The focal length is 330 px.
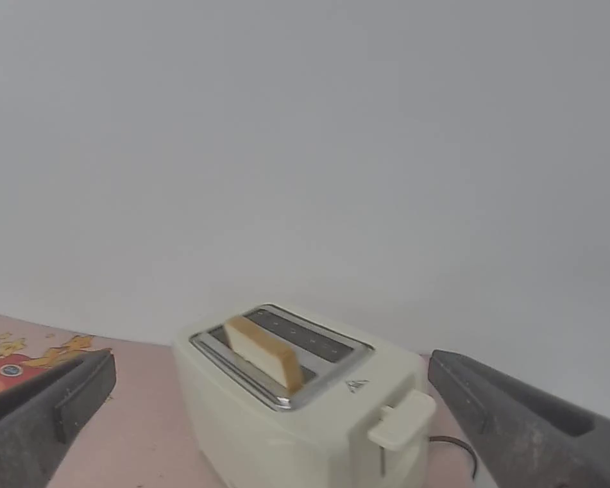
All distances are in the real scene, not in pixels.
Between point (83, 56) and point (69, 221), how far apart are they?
310 mm

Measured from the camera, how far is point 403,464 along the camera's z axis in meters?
0.235

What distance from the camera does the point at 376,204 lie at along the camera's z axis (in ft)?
1.406

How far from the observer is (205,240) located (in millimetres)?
490

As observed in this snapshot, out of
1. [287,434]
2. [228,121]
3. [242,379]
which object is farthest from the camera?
[228,121]

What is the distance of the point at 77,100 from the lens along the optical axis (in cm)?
47.2

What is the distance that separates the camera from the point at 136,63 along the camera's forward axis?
0.435 m

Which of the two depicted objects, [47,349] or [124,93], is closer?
[124,93]

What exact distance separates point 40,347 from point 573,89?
1010mm

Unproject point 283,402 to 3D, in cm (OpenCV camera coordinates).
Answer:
(-1.3, 10.6, 21.4)

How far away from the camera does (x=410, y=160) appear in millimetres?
406

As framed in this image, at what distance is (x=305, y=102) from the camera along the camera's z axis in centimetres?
41.1

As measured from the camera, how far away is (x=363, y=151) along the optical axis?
415 mm

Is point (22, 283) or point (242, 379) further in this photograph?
point (22, 283)

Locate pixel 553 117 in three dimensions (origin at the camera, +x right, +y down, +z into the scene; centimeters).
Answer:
(32.4, -14.9, 35.4)

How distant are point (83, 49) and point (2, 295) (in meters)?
0.668

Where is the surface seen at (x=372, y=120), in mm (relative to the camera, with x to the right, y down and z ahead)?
(88, -156, 402)

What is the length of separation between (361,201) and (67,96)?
54.5 centimetres

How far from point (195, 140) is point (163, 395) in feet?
1.239

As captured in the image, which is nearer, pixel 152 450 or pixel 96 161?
pixel 152 450

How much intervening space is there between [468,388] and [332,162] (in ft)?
1.214

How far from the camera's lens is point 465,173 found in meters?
0.397

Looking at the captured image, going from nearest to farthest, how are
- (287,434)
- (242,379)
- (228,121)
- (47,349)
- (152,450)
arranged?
(287,434), (242,379), (152,450), (228,121), (47,349)
